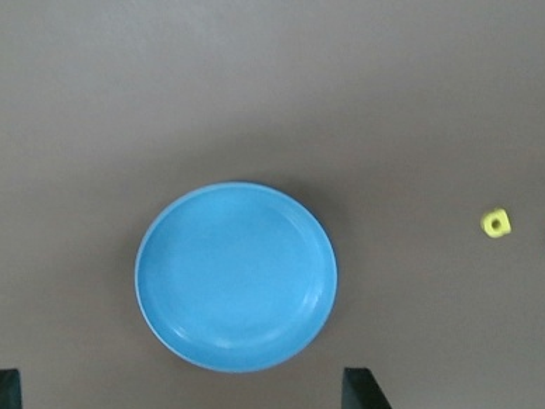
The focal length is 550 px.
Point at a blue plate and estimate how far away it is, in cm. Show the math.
Pixel: (236, 273)
Edges: (135, 277), (336, 277)
Apparent size = 336 - 135 = 201 px
True size ≈ 19.7 cm
Depth = focal length × true size / apparent size = 550 × 19.7 / 201 = 53.9 cm
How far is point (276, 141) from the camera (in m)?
0.529
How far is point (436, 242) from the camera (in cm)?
55.2
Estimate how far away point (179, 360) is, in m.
0.574
